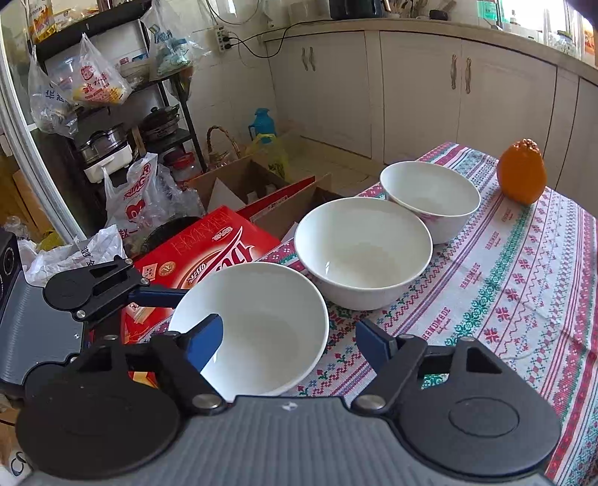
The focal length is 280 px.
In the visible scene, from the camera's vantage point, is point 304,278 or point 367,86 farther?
point 367,86

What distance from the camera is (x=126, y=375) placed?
2.38 inches

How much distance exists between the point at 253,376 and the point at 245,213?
613mm

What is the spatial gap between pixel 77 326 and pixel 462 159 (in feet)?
1.806

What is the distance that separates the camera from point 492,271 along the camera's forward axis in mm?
230

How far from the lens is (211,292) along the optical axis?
20.7cm

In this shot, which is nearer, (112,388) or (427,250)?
(112,388)

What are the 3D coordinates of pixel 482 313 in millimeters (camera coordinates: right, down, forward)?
(173, 51, 203)

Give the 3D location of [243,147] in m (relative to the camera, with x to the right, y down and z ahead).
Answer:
(-0.223, -0.534, 1.276)

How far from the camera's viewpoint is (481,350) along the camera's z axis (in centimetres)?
7.2

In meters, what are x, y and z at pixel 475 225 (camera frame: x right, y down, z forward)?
(0.224, -0.037, 0.280)

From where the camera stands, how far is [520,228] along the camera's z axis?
264 millimetres

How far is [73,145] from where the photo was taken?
0.995m

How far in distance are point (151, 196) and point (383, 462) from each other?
3.680 ft

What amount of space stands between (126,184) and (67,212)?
0.363 metres

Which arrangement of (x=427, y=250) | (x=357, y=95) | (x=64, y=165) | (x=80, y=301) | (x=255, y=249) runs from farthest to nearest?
1. (x=357, y=95)
2. (x=64, y=165)
3. (x=255, y=249)
4. (x=427, y=250)
5. (x=80, y=301)

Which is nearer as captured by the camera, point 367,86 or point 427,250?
point 427,250

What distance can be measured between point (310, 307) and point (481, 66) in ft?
3.468

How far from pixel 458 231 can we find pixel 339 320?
15.0cm

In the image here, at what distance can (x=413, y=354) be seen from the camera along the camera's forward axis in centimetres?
8.0

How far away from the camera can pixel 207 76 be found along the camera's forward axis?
1.301 meters

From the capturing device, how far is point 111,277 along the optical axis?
18.9 centimetres

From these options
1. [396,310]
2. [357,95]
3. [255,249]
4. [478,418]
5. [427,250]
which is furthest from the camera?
[357,95]
